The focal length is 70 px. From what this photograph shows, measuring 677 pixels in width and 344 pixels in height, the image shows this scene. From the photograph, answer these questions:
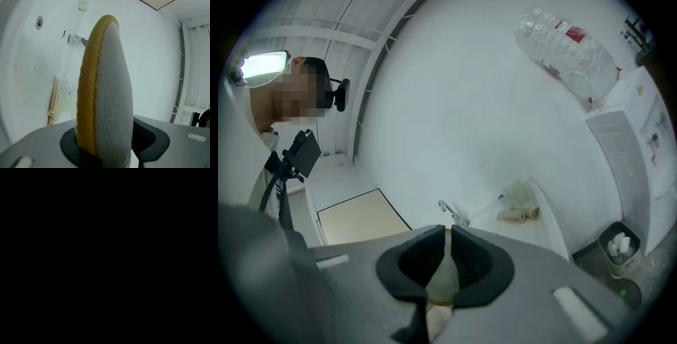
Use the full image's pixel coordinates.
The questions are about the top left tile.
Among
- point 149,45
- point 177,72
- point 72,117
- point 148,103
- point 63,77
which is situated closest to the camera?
point 63,77

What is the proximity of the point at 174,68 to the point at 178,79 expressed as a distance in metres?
0.349

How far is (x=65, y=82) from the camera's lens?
472 millimetres

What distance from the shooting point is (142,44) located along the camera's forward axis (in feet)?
2.171

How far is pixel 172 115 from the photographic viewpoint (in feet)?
3.902

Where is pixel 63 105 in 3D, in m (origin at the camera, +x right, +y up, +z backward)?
(-0.248, -0.129, -0.419)

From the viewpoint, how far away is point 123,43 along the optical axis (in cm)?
59.3

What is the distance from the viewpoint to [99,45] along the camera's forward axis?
0.217ft

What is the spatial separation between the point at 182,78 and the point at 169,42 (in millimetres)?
840

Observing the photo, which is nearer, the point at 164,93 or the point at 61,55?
the point at 61,55

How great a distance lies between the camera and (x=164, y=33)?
770 mm

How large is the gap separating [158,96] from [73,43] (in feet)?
3.754

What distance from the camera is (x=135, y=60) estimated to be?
0.660 metres

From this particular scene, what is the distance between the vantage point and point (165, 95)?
3.082ft

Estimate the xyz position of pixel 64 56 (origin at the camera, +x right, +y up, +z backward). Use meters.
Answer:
(-0.265, 0.172, -0.440)

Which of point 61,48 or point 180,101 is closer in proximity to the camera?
point 61,48

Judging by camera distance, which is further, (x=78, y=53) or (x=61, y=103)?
(x=78, y=53)

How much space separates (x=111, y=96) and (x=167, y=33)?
1473 millimetres

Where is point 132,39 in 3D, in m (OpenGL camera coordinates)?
(0.254, 0.433, -0.614)

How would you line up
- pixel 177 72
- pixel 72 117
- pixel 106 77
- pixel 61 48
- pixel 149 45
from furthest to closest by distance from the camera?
pixel 177 72
pixel 149 45
pixel 72 117
pixel 61 48
pixel 106 77

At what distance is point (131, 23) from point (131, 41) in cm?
20.3

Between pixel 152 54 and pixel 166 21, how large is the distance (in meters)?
0.901

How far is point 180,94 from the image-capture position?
110.2cm
